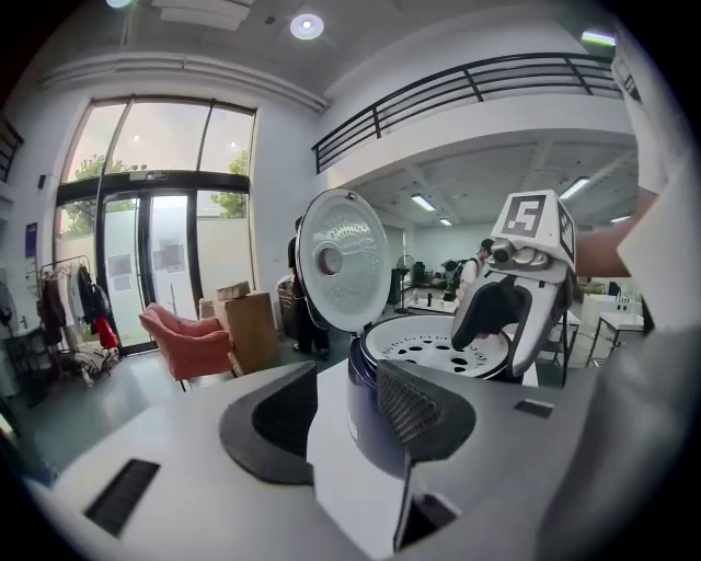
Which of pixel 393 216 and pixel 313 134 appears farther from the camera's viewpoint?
pixel 393 216

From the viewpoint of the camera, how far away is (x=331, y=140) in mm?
2758

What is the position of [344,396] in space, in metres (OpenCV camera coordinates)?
(-0.001, 0.319, 0.402)

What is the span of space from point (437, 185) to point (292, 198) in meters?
2.974

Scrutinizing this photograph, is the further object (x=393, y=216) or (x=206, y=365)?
(x=393, y=216)

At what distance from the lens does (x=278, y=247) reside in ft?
9.240

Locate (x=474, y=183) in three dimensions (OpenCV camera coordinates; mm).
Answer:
(2662, -1987, 2591)

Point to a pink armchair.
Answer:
[187,341]

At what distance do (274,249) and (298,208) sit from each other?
942mm

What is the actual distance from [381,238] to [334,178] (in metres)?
2.780

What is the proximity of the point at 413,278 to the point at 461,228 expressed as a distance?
99.94 inches

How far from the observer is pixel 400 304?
4750mm

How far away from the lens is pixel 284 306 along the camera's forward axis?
7.715ft

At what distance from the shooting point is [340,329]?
26.3 cm

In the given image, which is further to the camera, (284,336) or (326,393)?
(284,336)

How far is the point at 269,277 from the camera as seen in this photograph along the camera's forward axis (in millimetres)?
2744

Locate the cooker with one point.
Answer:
(362, 384)

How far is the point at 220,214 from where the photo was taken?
229.5 cm

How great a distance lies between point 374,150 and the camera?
1998mm
